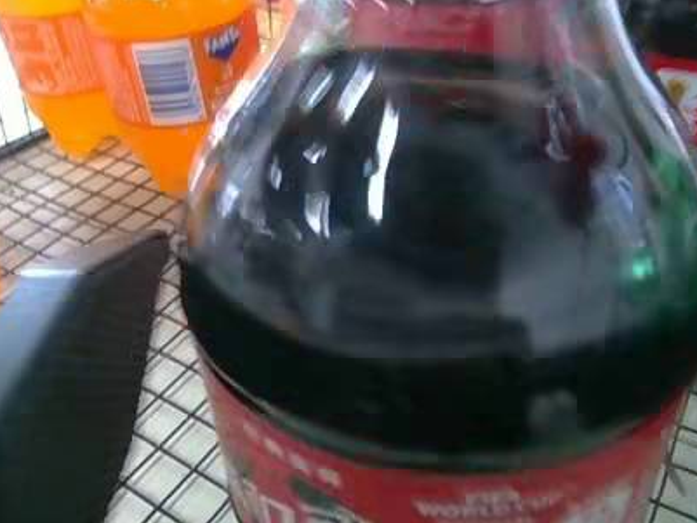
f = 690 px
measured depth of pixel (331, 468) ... 6.8 cm.
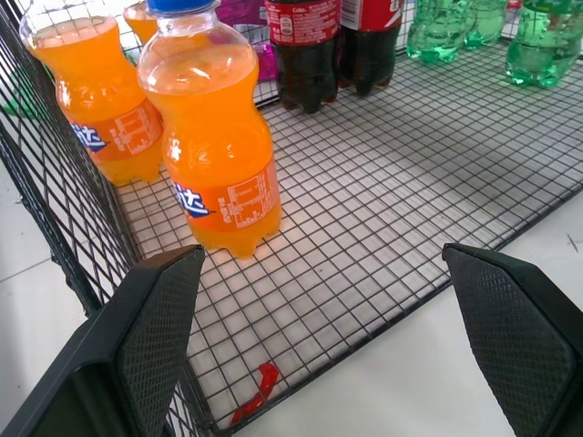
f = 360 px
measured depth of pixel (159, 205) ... 28.5 cm.
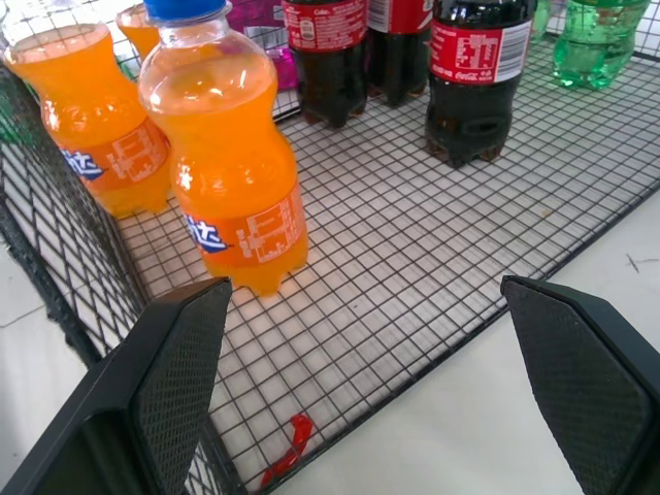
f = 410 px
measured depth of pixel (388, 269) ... 24.8 cm.
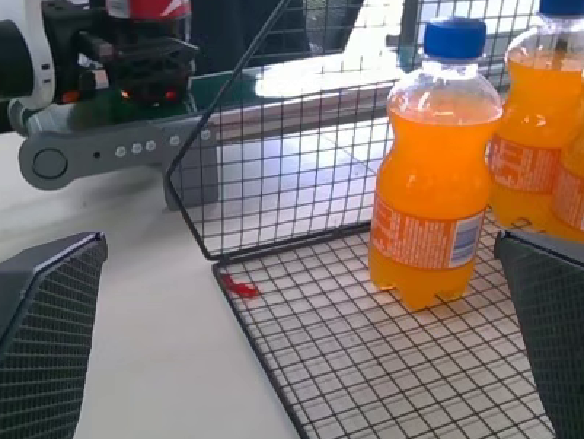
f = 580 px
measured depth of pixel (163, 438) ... 26.9 cm.
